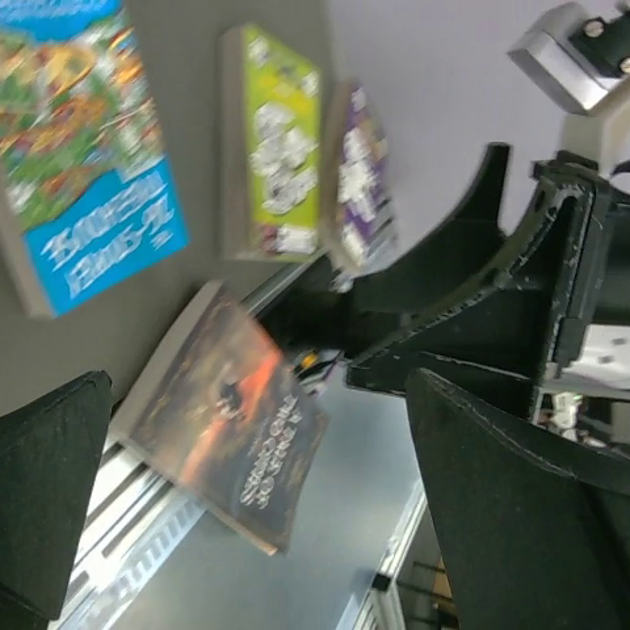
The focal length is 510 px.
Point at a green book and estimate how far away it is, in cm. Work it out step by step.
Position in the image: (271, 85)
Edges: (271, 36), (271, 259)
Size in the image = 259 − 36 = 223 px
Actual size ≈ 20.0 cm
Depth = focal length × actual size ÷ size in the image = 510 × 20.0 ÷ 223 = 45.7 cm
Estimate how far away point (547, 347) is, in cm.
19.5
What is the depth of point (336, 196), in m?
0.556
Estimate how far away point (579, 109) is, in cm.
20.7
